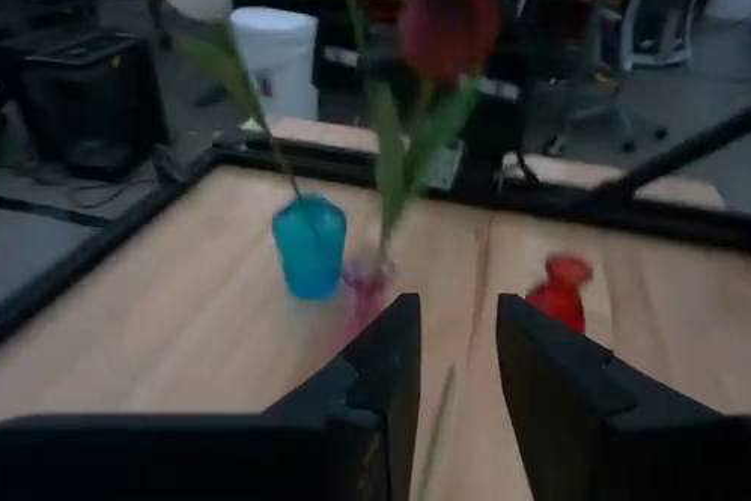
measured fingertip distance to the red vase at <556, 295> (centimetres) ... 29.6
the leaf at <392, 185> lateral offset from jaws (centimetres) ... left by 2.4
